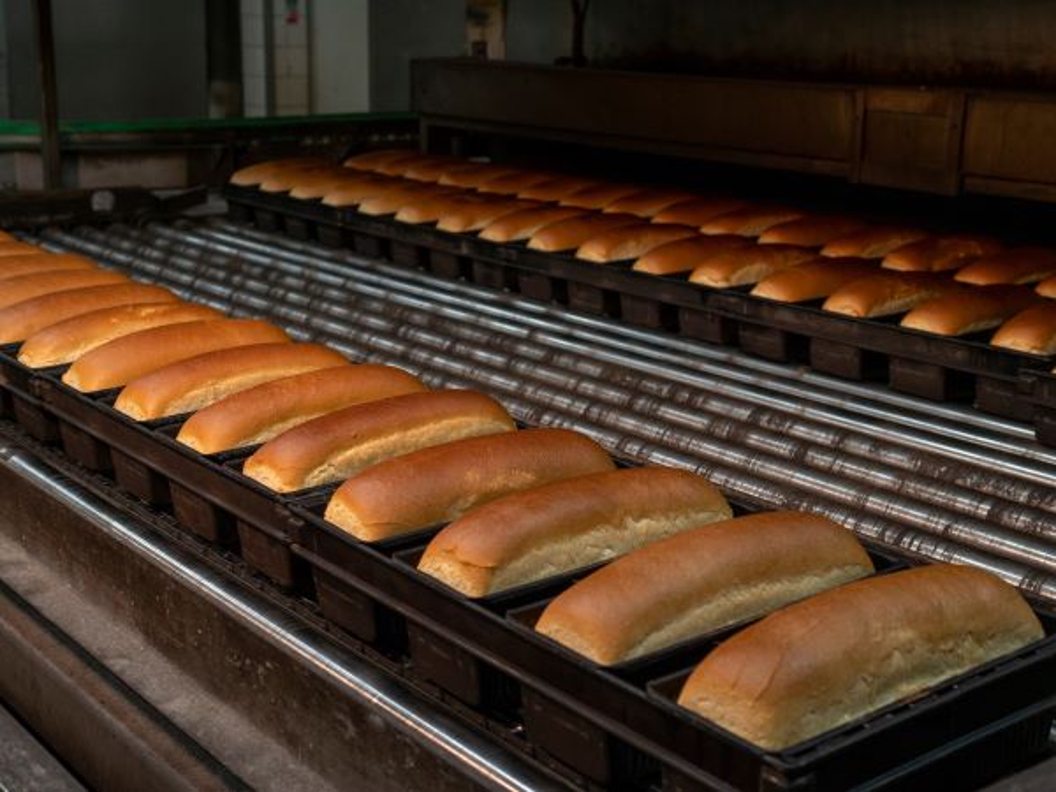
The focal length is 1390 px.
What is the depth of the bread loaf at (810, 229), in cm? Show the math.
Endpoints: (765, 230), (856, 230)
Actual span ≈ 25.5 cm
Apparent span = 856 - 765 = 91 px
Depth = focal length * actual span / apparent span = 1390 * 25.5 / 91 = 389.5 cm
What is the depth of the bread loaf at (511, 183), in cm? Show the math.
Endpoints: (482, 192), (552, 174)
Actual span ≈ 25.2 cm
Apparent span = sqrt((552 - 482)^2 + (192 - 174)^2) = 72 px
Depth = focal length * actual span / apparent span = 1390 * 25.2 / 72 = 486.5 cm
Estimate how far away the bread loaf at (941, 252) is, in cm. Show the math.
Endpoints: (890, 252), (996, 252)
Actual span ≈ 27.7 cm
Apparent span = 996 - 890 = 106 px
Depth = focal length * actual span / apparent span = 1390 * 27.7 / 106 = 363.2 cm
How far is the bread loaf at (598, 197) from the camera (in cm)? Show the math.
Endpoints: (558, 204), (639, 189)
Actual span ≈ 27.2 cm
Apparent span = sqrt((639 - 558)^2 + (204 - 189)^2) = 82 px
Depth = focal length * actual span / apparent span = 1390 * 27.2 / 82 = 461.1 cm
